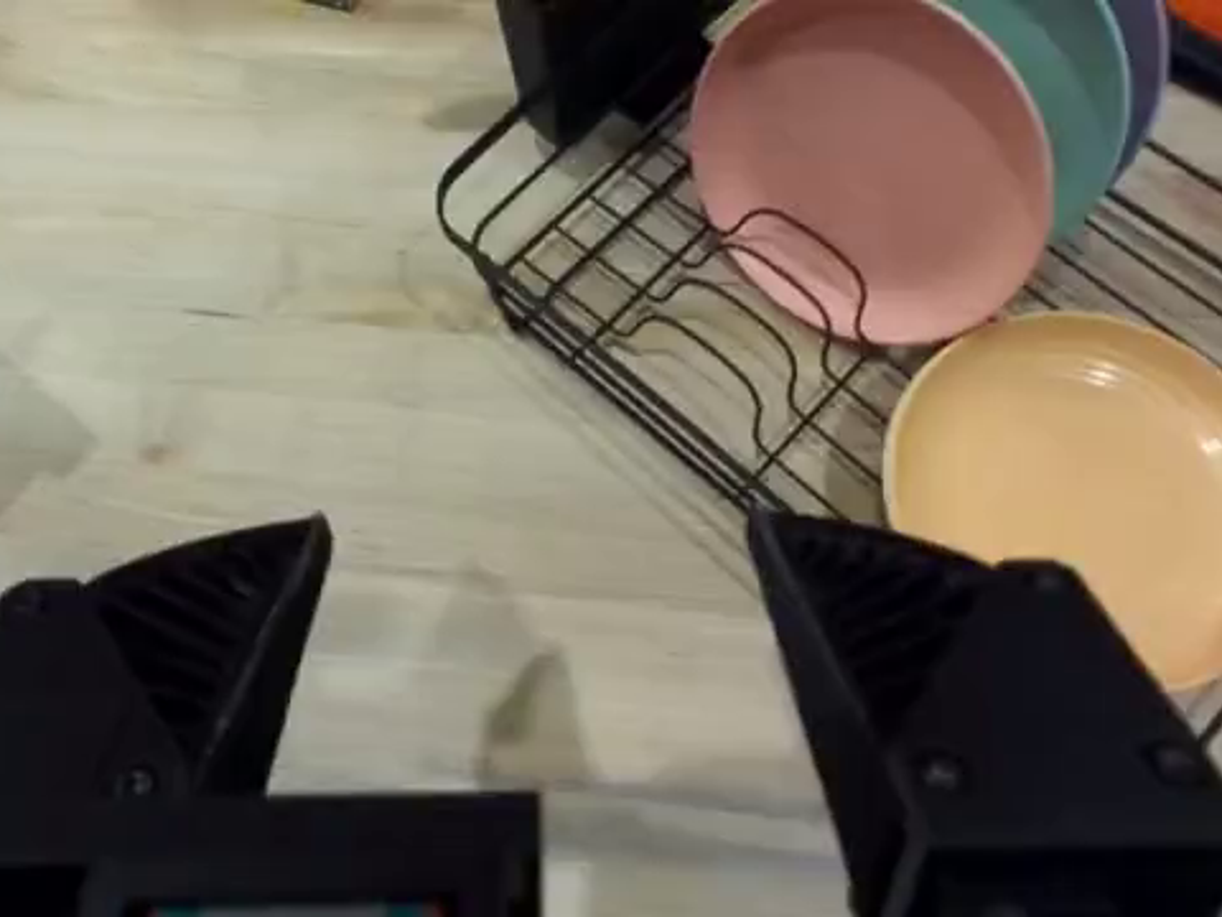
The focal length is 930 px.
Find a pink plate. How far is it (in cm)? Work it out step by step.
Location: (866, 131)
Endpoints: (696, 171), (1050, 171)
Size in pixels = 1050 − 696 = 354 px
Physical size ≈ 16.8 cm
Depth = focal length × physical size ÷ size in pixels = 930 × 16.8 ÷ 354 = 44.1 cm
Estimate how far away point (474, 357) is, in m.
0.502
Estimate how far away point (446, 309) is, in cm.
51.3
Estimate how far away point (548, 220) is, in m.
0.529
